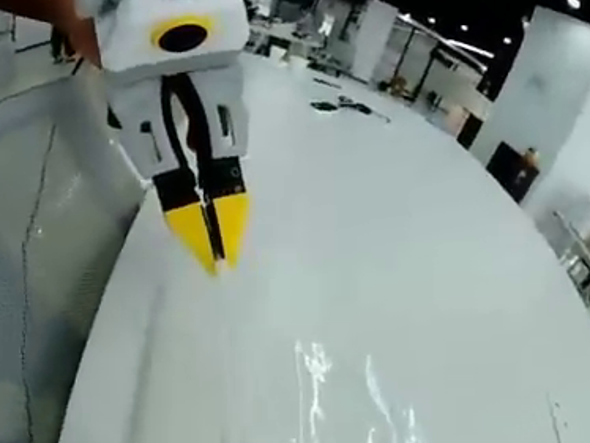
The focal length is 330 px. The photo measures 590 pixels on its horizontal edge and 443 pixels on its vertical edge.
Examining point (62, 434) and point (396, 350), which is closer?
point (62, 434)

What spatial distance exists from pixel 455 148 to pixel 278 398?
4.567ft

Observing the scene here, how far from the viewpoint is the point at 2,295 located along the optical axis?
148mm

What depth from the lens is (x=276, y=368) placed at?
0.759ft

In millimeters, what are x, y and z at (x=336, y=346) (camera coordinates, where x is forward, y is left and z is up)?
(269, -38, -104)

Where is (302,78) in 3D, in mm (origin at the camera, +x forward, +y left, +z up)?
(1205, -49, 559)

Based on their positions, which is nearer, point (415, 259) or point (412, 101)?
point (415, 259)

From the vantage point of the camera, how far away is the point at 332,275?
0.339 metres

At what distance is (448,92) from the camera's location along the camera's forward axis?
5303 mm

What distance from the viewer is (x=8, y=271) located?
0.159 meters

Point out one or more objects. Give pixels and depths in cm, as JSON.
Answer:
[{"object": "worktop", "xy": [464, 259], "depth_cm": 50.4}, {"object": "bag", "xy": [354, 401], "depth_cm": 23.2}]

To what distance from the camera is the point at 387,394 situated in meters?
0.247

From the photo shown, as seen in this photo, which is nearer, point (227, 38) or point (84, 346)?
point (227, 38)

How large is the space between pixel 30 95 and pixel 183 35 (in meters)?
0.161

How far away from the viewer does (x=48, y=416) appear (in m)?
0.143

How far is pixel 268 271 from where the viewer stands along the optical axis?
0.310 meters

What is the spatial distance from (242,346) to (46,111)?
0.255 metres

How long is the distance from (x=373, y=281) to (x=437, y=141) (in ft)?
3.561
